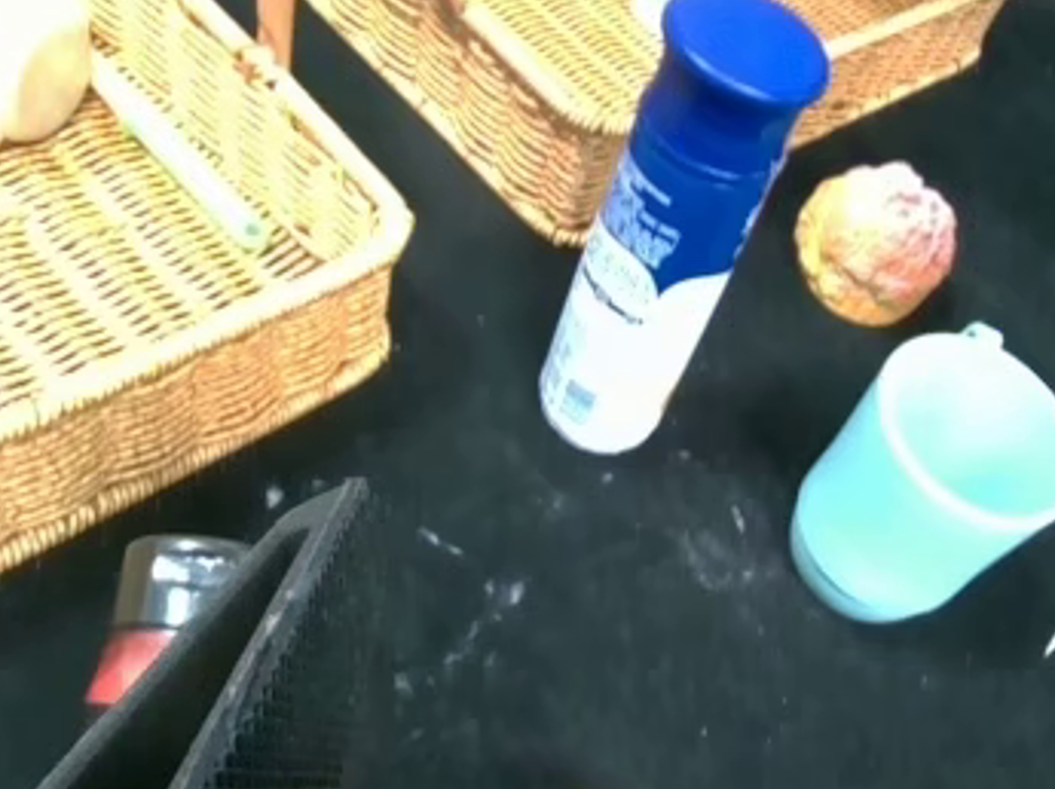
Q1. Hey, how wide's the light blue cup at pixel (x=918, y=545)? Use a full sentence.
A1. A gripper closing on the light blue cup at pixel (x=918, y=545) needs an opening of about 7.3 cm.

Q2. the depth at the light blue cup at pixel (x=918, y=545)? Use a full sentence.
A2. Measured from the camera, the light blue cup at pixel (x=918, y=545) is 34.7 cm away.

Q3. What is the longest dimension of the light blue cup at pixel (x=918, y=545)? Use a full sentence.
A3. The longest side of the light blue cup at pixel (x=918, y=545) is approximately 11.3 cm.

